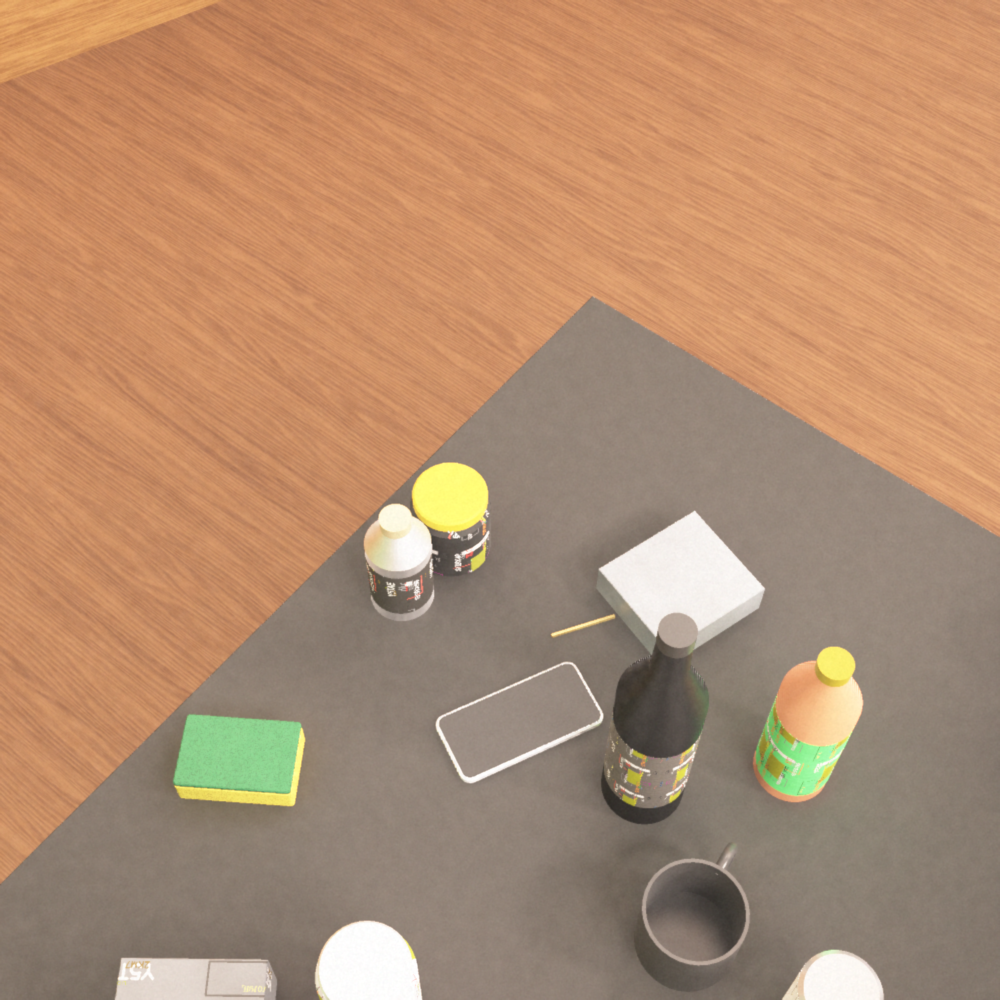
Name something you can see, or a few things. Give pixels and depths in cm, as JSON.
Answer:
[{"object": "mug", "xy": [692, 922], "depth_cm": 126.2}]

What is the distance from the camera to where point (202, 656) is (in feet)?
7.762

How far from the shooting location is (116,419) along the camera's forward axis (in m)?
2.628

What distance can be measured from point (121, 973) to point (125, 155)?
2.179 meters

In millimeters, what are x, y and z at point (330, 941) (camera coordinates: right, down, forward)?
(-132, 343, 1127)

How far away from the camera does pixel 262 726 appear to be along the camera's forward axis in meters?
1.327

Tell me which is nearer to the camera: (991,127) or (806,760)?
(806,760)

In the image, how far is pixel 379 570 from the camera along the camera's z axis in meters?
1.354

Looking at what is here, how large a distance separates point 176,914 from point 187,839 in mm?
68

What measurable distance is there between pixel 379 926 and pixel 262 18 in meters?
2.572

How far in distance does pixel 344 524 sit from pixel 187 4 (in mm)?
1420

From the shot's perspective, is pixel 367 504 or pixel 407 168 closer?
pixel 367 504

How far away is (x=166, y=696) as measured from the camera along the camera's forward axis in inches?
91.58

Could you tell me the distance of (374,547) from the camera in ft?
4.420

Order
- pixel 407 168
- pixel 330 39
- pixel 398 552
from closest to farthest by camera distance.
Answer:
pixel 398 552, pixel 407 168, pixel 330 39

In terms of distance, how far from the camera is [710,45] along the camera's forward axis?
3.201 meters

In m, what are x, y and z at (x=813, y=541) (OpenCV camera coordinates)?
(0.320, 0.042, 1.482)

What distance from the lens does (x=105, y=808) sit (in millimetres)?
1319
